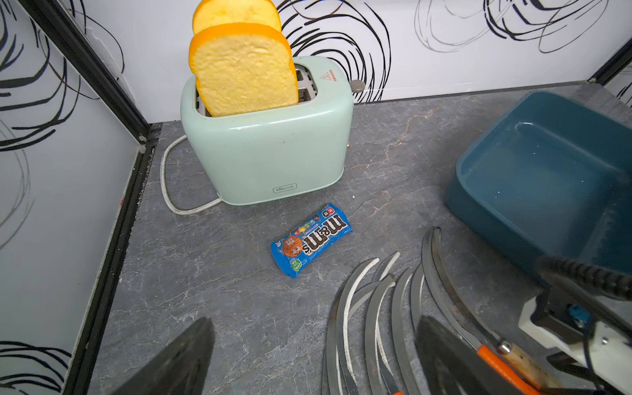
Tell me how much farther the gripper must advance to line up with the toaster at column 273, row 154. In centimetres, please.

22.2 centimetres more.

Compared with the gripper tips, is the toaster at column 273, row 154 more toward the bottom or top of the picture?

The toaster at column 273, row 154 is closer to the top edge than the gripper tips.

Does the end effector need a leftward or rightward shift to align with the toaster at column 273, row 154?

I'd say left.

